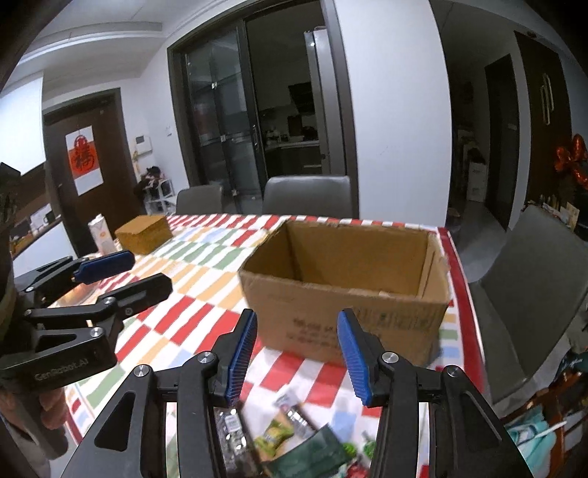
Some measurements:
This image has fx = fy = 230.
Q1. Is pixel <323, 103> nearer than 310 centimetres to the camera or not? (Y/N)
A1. Y

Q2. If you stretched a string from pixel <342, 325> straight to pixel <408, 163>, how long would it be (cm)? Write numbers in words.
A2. One hundred thirty-six centimetres

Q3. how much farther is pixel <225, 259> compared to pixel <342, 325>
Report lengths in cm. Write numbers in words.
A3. Forty-eight centimetres

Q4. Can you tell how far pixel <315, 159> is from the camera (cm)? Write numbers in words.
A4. Three hundred thirty-six centimetres

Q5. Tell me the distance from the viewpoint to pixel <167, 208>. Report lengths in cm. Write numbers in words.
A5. Two hundred two centimetres

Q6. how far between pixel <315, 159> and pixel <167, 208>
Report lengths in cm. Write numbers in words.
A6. Two hundred thirty-three centimetres

